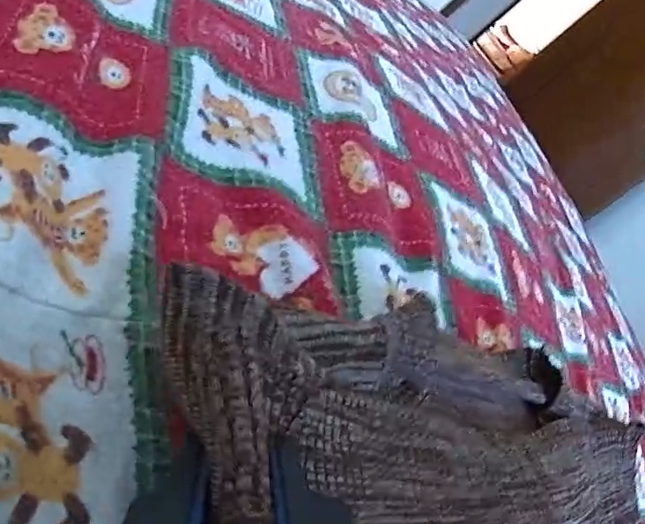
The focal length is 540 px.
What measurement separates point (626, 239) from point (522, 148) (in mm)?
1757

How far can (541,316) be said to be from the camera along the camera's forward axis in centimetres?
42.1

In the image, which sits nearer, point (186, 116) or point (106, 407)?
point (106, 407)

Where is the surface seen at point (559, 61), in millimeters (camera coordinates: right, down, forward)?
(1344, -1120, 2650)

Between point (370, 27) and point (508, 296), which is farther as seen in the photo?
point (370, 27)

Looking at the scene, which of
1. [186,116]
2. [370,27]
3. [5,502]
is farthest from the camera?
[370,27]

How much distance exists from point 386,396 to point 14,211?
0.14 m

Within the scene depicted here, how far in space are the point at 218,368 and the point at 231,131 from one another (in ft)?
0.51

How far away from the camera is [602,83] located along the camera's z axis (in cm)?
240.6

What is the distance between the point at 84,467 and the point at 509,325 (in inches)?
11.76

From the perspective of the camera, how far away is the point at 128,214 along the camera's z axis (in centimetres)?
17.3

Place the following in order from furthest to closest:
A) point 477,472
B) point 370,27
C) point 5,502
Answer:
point 370,27
point 477,472
point 5,502

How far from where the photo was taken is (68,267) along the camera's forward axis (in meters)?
0.14

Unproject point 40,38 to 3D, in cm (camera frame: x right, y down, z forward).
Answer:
(-11.3, -9.7, 18.9)

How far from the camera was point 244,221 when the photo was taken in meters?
0.22

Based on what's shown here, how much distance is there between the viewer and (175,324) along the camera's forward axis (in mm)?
127

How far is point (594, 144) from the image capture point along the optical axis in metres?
2.37

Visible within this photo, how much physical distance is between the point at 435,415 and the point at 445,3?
7.872 ft

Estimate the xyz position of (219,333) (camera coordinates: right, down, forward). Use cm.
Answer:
(-2.5, 1.8, 13.1)

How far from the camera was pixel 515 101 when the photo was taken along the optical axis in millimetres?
2825

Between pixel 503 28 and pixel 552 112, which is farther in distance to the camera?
pixel 503 28

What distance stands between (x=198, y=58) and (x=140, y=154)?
0.10 metres

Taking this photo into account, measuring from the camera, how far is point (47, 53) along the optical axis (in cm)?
18.8
